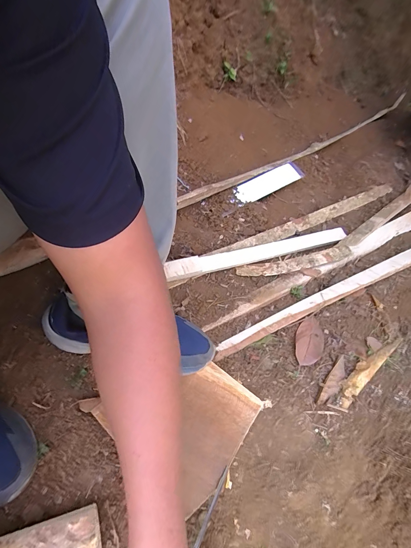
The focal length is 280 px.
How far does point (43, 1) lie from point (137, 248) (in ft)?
0.523

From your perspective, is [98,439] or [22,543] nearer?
[22,543]

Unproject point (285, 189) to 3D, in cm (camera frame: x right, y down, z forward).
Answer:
(24.7, -26.3, 85.7)

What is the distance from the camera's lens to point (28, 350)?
0.473 meters

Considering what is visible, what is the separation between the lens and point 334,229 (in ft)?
2.610

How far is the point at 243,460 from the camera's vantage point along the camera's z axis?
17.11 inches

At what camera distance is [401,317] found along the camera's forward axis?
0.645 metres

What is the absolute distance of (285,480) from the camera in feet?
1.394

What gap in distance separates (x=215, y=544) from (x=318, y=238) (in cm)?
67.3

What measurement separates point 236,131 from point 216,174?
0.203 metres

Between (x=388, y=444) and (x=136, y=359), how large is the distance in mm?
503

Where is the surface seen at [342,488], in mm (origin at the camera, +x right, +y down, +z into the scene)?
(216, 337, 434)

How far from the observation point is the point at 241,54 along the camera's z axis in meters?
0.949

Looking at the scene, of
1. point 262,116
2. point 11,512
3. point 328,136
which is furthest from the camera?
point 328,136

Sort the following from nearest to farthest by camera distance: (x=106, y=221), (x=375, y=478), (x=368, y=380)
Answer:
(x=106, y=221), (x=375, y=478), (x=368, y=380)

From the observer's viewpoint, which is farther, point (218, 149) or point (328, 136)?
point (328, 136)

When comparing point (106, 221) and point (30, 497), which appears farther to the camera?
point (30, 497)

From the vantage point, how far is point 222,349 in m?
0.550

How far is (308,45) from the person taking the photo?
3.663ft

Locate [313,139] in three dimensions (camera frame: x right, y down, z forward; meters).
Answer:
(0.416, -0.518, 1.062)

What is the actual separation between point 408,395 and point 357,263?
1.130 ft

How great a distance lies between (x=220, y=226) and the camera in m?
0.750

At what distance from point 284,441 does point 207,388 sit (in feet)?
0.493
